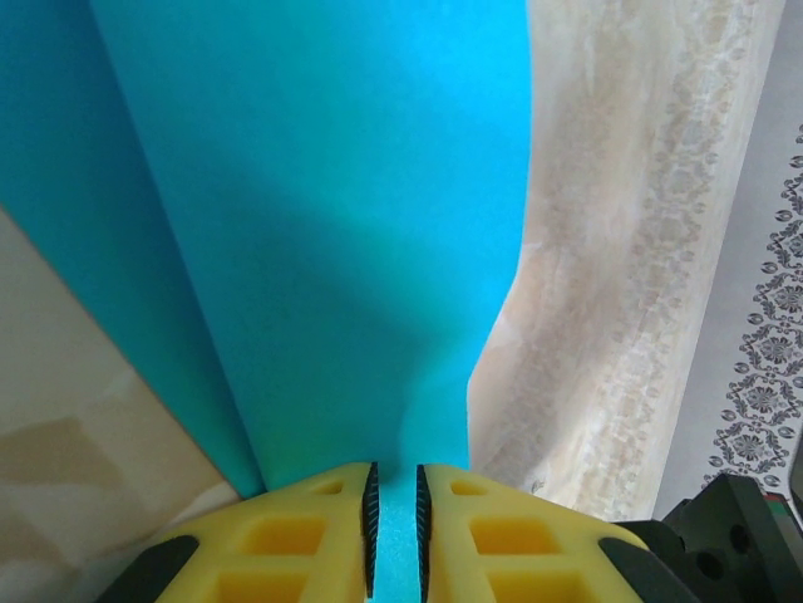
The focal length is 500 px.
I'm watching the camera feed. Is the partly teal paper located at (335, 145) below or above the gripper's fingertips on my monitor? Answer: Above.
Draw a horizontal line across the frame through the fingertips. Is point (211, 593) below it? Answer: Yes.
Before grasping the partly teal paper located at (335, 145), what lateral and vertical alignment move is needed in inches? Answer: 0.4 inches left, then 2.4 inches up.
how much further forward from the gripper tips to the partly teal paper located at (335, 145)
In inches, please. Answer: 0.3 inches.
